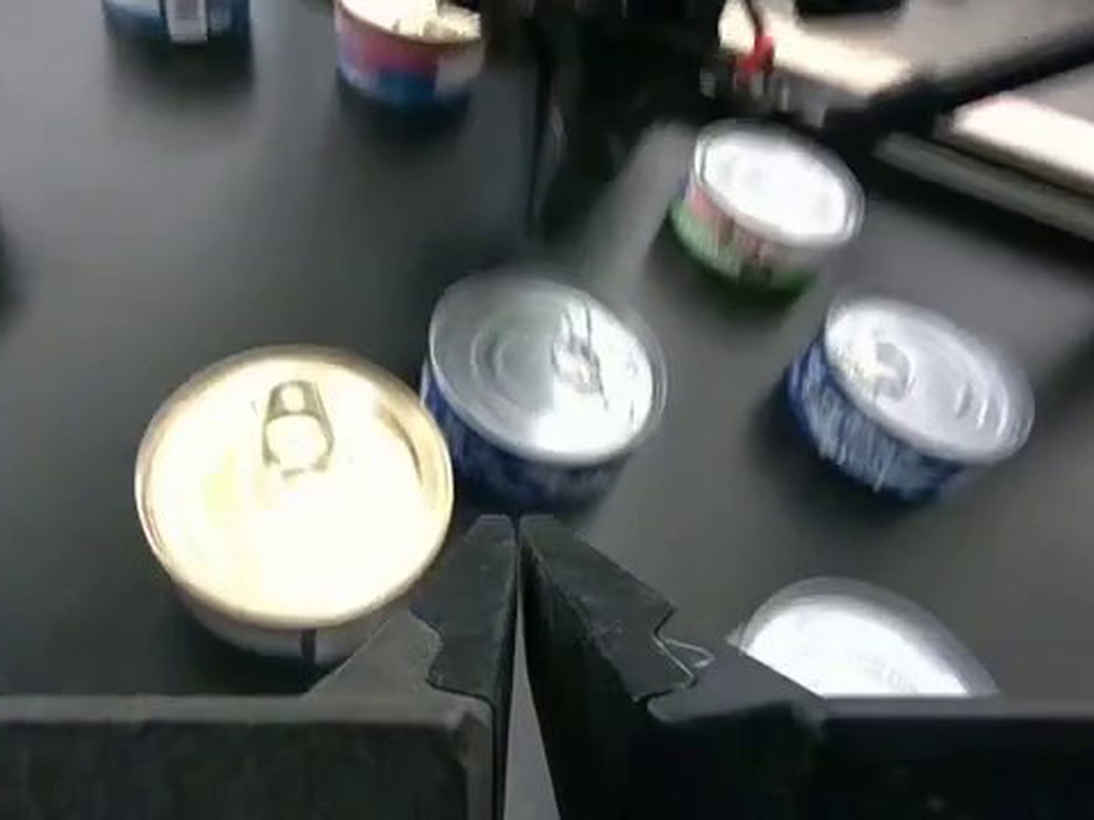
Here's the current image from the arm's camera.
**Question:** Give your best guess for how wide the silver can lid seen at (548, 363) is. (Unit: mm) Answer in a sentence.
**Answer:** Side to side, the width of the silver can lid seen at (548, 363) is about 85 millimeters.

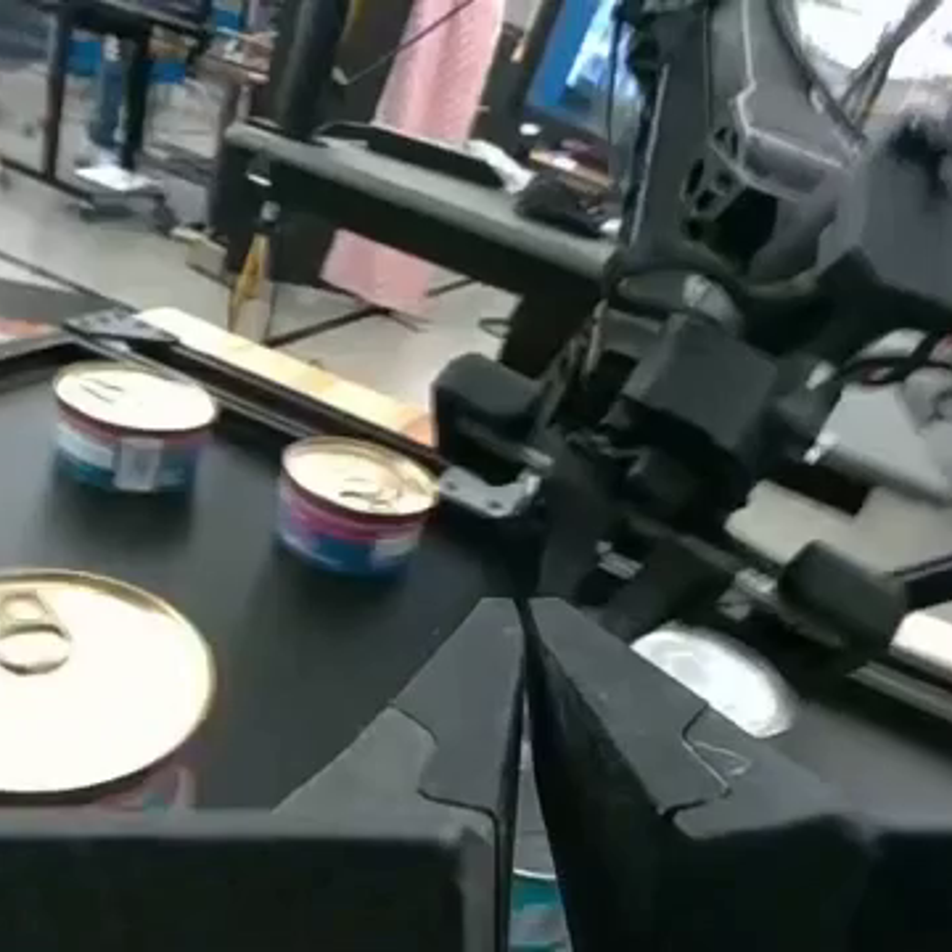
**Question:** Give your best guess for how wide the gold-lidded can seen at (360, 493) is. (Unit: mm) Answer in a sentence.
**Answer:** Side to side, the width of the gold-lidded can seen at (360, 493) is about 79 millimeters.

